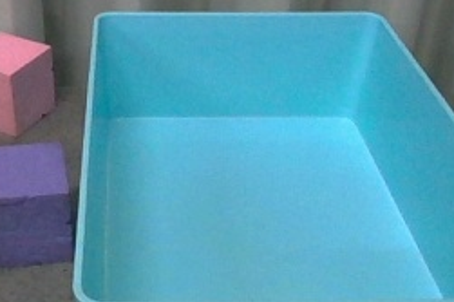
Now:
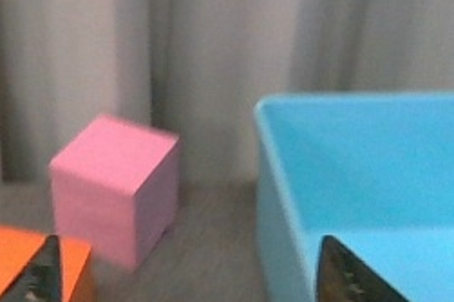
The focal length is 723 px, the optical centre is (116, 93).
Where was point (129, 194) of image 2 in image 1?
[7, 76]
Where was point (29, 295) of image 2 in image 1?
on the gripper
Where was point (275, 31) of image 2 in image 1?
out of view
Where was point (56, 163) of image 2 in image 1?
out of view
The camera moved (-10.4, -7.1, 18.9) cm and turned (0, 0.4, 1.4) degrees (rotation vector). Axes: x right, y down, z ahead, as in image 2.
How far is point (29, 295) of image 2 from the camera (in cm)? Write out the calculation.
Match in image 1: it moves with the camera, so can't triangulate
Depth by eye: about 8.5 cm
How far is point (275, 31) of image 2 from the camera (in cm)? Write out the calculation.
Match in image 1: out of view, so can't triangulate
Depth by eye: about 49.9 cm
